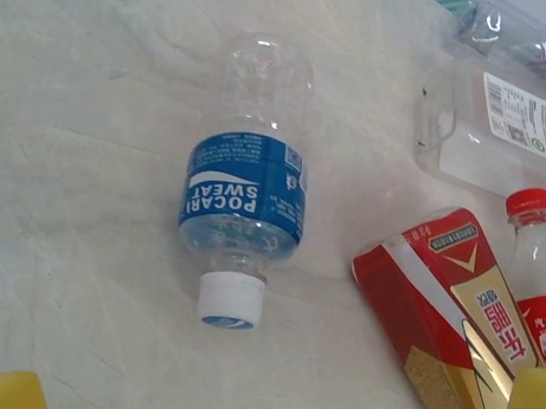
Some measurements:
Seen from the camera, the point at (539, 195) lies further off than the point at (232, 136) by about 96 millimeters.
Seen from the camera, the point at (353, 203) lies further off than the blue-labelled bottle at (244, 189) by about 103 millimeters.
Seen from the camera, the point at (333, 80) lies further off than the point at (503, 372) by about 134 millimeters.
The camera is separated from the point at (404, 129) by 366 millimeters.
